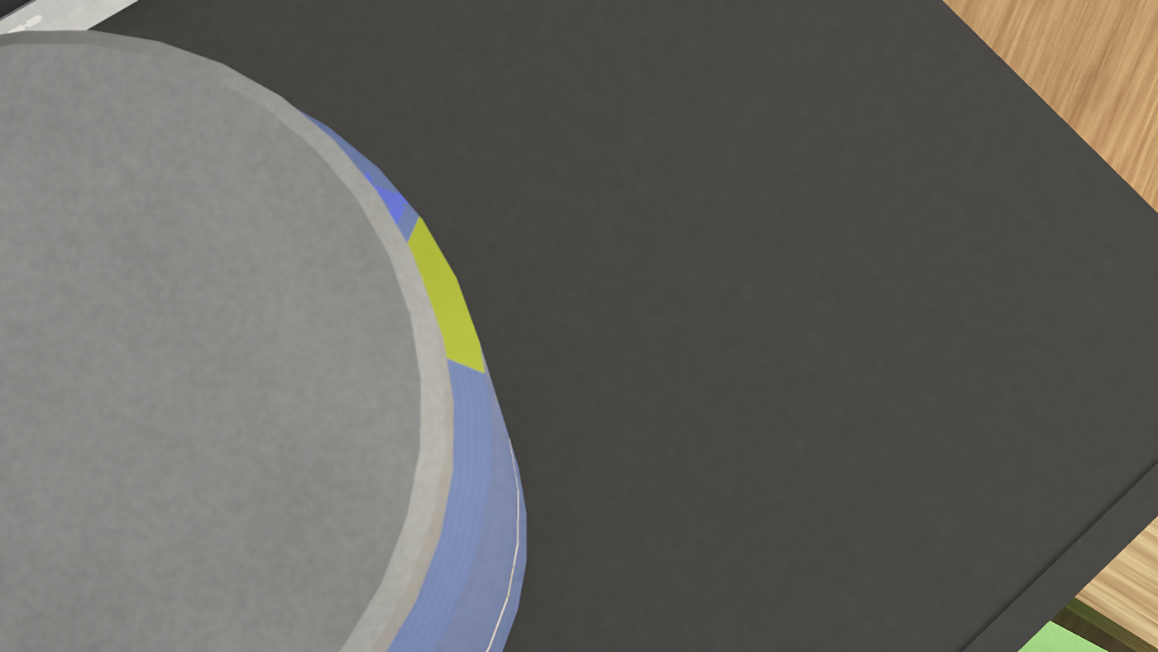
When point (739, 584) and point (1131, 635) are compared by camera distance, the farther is point (1131, 635).
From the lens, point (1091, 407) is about 305 mm away.
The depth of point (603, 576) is 300 mm.
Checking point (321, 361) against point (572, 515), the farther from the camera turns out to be point (572, 515).
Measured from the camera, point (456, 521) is 196 mm away.
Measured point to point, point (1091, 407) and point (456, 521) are 141 mm apart.
